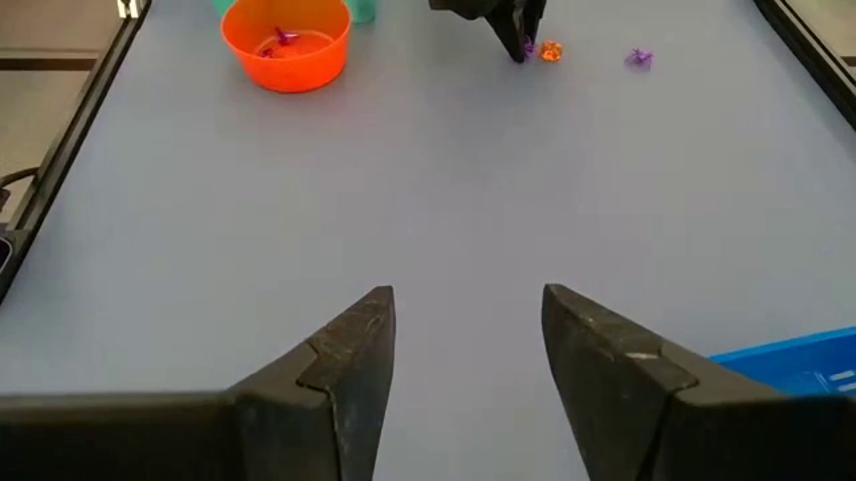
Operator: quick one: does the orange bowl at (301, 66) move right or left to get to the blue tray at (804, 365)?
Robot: right
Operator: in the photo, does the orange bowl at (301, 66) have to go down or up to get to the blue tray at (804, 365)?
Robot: down
